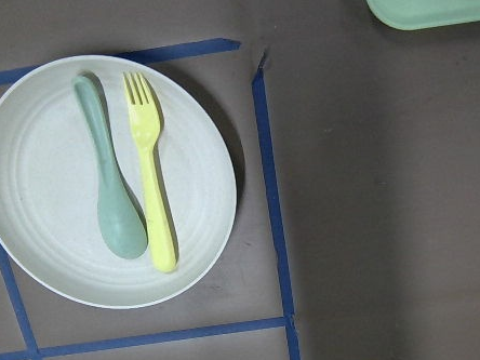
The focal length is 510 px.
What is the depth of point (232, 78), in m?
0.396
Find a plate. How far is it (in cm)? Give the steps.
Pixel: (35, 159)
Edges: (11, 87), (201, 277)
Size in pixels = sqrt((201 - 11)**2 + (277 - 87)**2) = 269 px
Actual size ~ 20.3 cm
Depth = focal length * actual size / size in pixels = 510 * 20.3 / 269 = 38.5 cm
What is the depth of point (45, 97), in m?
0.388
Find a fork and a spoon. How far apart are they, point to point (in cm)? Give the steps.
Fork: at (143, 110), depth ~ 38.9 cm
Spoon: at (121, 228), depth ~ 42.3 cm
Difference across the image ~ 9.4 cm
Depth difference = 42.3 - 38.9 = 3.4 cm
Distance = sqrt(difference across the image**2 + depth difference**2) = sqrt(9.4**2 + 3.4**2) = 10.0 cm
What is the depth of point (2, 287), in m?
0.454
